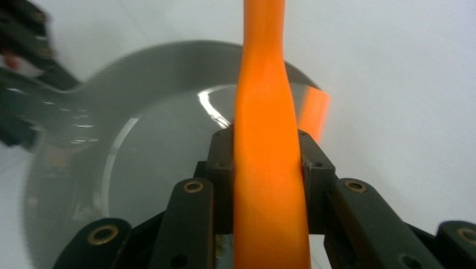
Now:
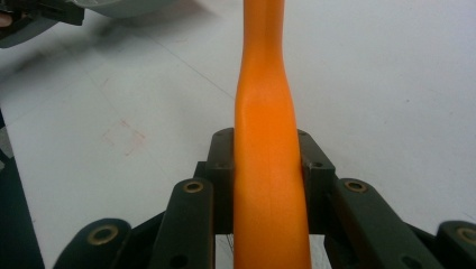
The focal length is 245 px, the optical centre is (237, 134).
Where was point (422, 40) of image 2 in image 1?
out of view
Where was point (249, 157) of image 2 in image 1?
moved
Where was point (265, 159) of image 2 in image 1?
moved
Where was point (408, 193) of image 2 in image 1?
out of view
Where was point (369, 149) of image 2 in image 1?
out of view
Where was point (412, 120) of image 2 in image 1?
out of view
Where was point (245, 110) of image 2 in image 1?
moved
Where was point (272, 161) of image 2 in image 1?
moved
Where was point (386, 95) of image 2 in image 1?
out of view
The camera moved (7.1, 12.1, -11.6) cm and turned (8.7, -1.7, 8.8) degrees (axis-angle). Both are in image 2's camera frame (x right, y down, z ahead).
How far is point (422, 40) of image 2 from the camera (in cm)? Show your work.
Match in image 1: out of view, so can't triangulate
Estimated depth ≈ 22.5 cm
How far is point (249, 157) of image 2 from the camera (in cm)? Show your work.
Match in image 1: it moved, so can't triangulate
Estimated depth ≈ 8.3 cm
